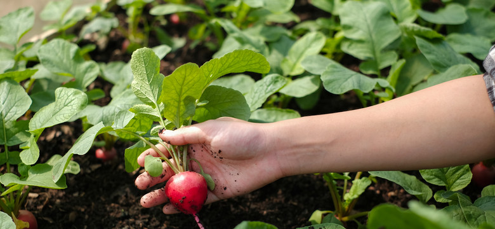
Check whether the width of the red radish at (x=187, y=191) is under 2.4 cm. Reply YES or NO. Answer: NO
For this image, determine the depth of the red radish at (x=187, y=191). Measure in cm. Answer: Around 70.2 cm
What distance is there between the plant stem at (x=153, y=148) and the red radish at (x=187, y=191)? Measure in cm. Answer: Around 7.3 cm
